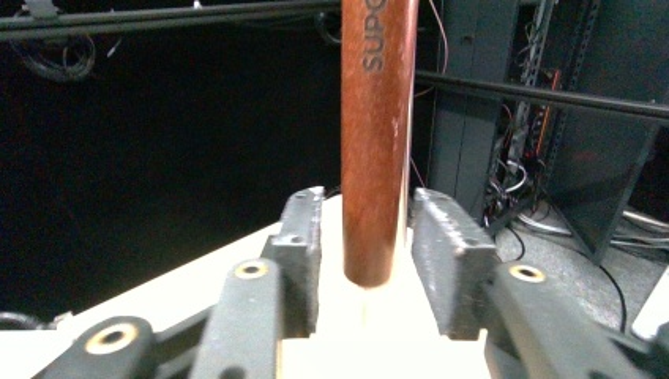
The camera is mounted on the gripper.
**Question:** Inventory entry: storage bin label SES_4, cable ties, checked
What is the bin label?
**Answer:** SES_4

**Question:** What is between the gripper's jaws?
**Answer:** A reddish-brown cylindrical handle

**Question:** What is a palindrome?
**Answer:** A palindrome is a word or phrase that reads the same forwards and backwards.

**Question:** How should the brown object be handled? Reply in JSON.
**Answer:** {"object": "brown cylindrical handle", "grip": "close the jaws evenly on both sides", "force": "firm but moderate", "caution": "keep it upright and avoid scratching the finish"}

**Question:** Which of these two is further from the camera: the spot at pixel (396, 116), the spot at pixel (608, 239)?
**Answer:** the spot at pixel (608, 239)

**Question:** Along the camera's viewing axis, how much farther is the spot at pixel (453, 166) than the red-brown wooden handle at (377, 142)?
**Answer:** 1.44 m

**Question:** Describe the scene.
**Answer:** A dark two-jawed gripper is positioned around an upright reddish-brown cylinder with dark lettering, above a bright white surface. Behind it are a black backdrop, dark horizontal bars and an open equipment cabinet with cables on a grey floor.

